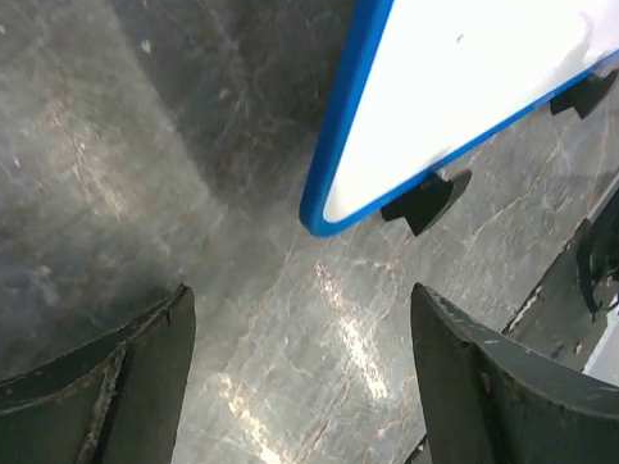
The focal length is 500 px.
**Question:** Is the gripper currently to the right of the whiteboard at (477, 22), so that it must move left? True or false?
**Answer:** false

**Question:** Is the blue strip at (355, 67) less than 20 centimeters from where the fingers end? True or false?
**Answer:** true

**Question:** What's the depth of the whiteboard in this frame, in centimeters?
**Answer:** It's 12.6 centimeters away.

